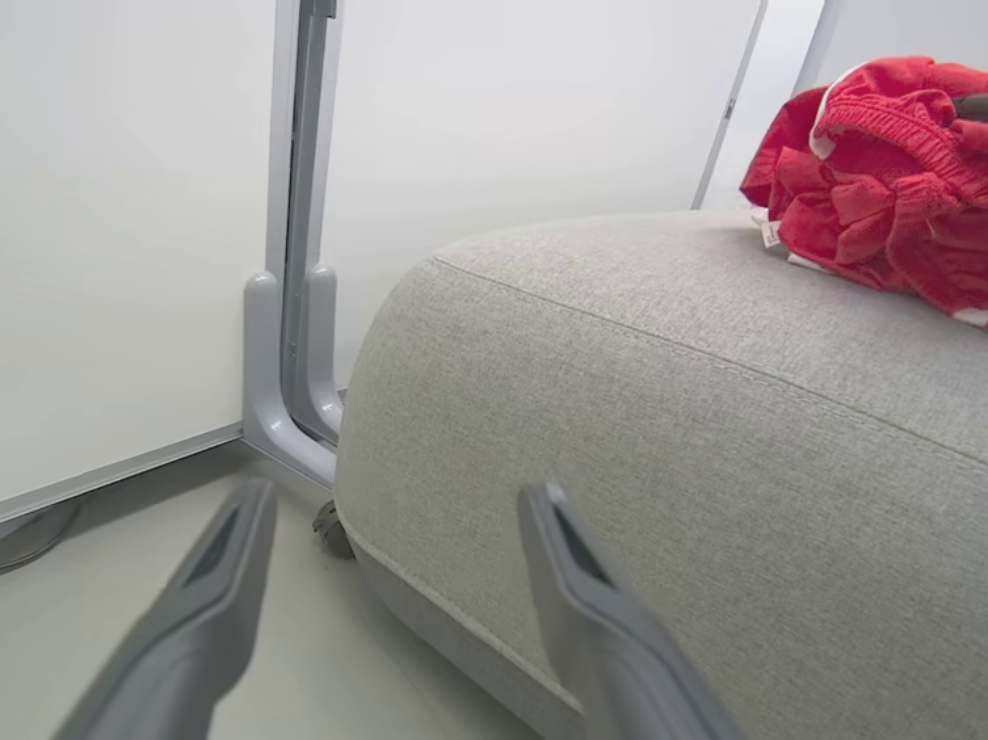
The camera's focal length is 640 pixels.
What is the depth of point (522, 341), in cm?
35.5
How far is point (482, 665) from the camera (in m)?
0.444
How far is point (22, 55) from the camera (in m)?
0.399
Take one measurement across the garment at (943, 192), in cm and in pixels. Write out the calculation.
Real size ~ 12.4 cm
Endpoints: (908, 292), (986, 73)
Apparent size = sqrt((986 - 908)**2 + (292 - 73)**2) = 232 px
